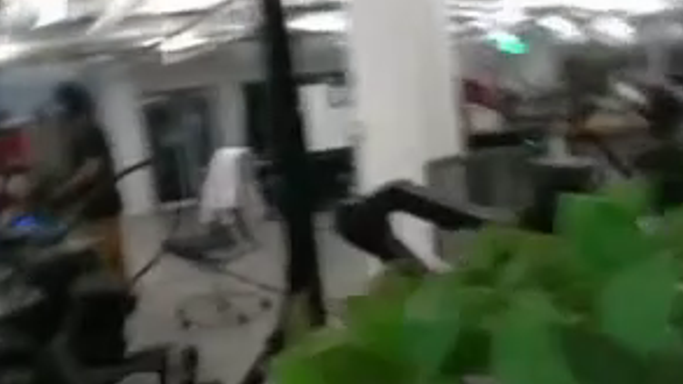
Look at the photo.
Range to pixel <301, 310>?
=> Approximately 907mm
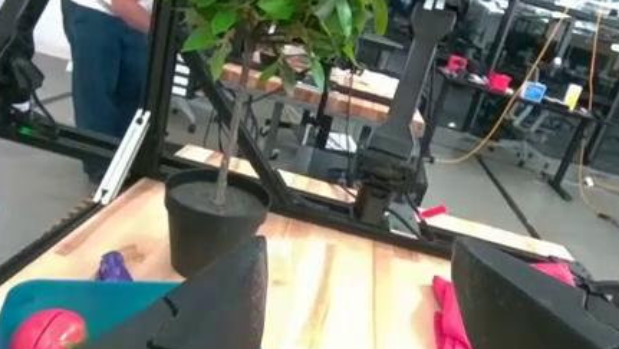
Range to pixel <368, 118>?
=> Approximately 1831mm
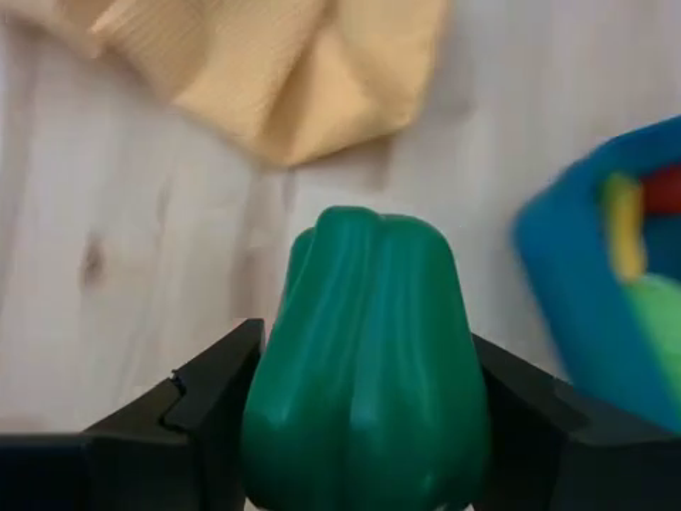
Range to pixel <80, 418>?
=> Approximately 202mm
